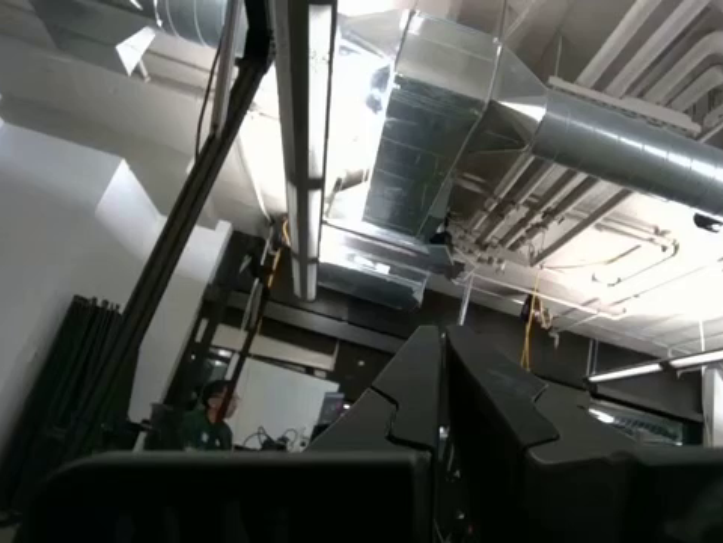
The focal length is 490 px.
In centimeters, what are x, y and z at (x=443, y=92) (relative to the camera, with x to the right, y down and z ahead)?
(35.7, -77.3, 208.8)

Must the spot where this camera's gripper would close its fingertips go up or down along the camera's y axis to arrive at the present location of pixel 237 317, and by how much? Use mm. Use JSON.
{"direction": "down", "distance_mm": 405}

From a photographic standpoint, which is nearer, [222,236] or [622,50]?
[622,50]

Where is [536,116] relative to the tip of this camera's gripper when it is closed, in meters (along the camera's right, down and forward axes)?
(0.731, -0.679, 1.921)

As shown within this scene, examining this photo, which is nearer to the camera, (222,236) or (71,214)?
(71,214)

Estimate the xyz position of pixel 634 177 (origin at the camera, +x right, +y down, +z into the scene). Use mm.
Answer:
(1229, -424, 2090)

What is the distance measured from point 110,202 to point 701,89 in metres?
4.036

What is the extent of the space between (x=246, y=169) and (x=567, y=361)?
3.610m

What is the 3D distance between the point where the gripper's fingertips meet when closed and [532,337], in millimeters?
5190

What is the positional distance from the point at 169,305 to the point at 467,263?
8.746ft

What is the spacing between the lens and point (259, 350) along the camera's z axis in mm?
4812

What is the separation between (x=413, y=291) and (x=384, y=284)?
280 mm

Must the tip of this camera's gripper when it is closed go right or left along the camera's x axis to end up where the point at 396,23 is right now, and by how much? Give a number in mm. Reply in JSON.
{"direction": "right", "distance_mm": 138}

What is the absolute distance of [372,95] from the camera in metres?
2.389

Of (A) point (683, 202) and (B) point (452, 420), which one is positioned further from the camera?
(A) point (683, 202)

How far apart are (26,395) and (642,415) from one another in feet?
17.741

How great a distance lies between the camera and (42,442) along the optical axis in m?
3.648

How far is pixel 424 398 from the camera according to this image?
0.071 metres

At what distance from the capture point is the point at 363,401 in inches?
2.81

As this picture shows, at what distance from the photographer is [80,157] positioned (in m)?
4.066

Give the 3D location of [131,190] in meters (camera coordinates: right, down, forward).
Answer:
(-1.909, -0.676, 4.262)

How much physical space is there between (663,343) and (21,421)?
17.785ft

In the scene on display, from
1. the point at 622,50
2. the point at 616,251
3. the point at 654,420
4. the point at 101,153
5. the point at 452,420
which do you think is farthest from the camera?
the point at 654,420

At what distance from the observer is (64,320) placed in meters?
3.898

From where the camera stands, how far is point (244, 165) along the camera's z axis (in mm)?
3937

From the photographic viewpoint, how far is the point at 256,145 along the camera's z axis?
11.917 ft

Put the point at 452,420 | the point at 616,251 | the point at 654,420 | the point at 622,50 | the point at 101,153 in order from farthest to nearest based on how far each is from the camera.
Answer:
the point at 654,420
the point at 101,153
the point at 616,251
the point at 622,50
the point at 452,420
